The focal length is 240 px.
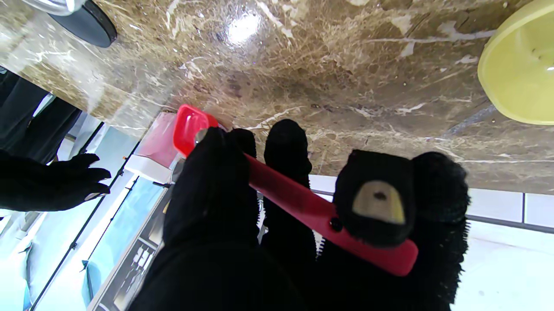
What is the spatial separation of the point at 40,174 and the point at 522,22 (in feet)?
1.290

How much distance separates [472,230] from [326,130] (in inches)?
11.37

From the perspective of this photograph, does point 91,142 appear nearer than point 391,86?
No

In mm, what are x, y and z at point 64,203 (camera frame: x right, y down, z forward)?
(-229, 47, 248)

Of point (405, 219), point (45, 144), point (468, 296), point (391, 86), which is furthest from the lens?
point (45, 144)

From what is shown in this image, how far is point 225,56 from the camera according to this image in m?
0.267

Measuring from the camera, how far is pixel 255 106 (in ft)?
1.132

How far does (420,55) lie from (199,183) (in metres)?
0.206

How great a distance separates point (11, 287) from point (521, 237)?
11.398 ft

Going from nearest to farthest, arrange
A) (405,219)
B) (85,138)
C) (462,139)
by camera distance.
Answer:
1. (405,219)
2. (462,139)
3. (85,138)

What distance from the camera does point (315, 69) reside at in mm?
244

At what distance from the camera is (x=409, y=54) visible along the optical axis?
19.4cm

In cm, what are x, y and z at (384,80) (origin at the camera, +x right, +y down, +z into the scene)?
(10.0, -7.6, 22.8)

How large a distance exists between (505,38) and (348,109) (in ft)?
0.534

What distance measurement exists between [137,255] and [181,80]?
0.877 m

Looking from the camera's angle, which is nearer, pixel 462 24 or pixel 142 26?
pixel 462 24

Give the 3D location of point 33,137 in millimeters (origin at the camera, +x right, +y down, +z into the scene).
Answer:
(-1563, -139, 1474)

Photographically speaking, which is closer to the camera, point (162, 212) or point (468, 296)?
point (468, 296)

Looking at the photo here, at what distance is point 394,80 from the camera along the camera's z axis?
224 millimetres

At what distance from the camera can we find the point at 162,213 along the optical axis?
1001 millimetres

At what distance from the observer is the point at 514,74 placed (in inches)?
5.95

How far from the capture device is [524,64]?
6.00 inches

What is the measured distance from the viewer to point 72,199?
0.838 ft
